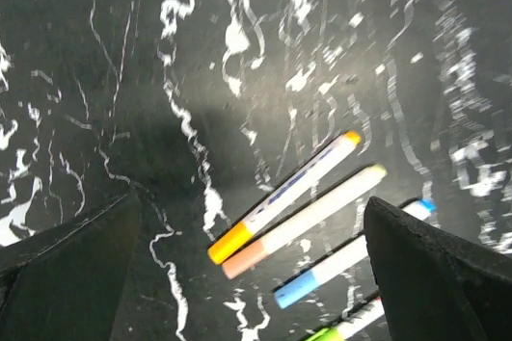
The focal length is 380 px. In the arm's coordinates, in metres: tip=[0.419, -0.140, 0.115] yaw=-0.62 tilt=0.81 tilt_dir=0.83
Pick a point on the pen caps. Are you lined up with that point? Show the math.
Pen caps: pixel (229, 246)
Spot straight below the gripper: (233, 171)
Error right in the image: about -0.003 m
Error up in the image: about -0.048 m
Image right, in the arm's axes = (cos(yaw), sin(yaw)) = (cos(-0.62), sin(-0.62)) = (0.814, -0.581)
Image up, in the arm's axes = (-sin(yaw), cos(yaw)) = (0.581, 0.814)
Move = error right * image right + error up * image up = -0.003 * (0.814, -0.581) + (-0.048) * (0.581, 0.814) = (-0.030, -0.037) m
Target = tip + move = (0.419, -0.140) + (-0.030, -0.037) = (0.389, -0.177) m
Length of the move = sqrt((-0.030)^2 + (-0.037)^2) = 0.048 m
Lined up (within 0.02 m)? 0.048 >= 0.02, so no
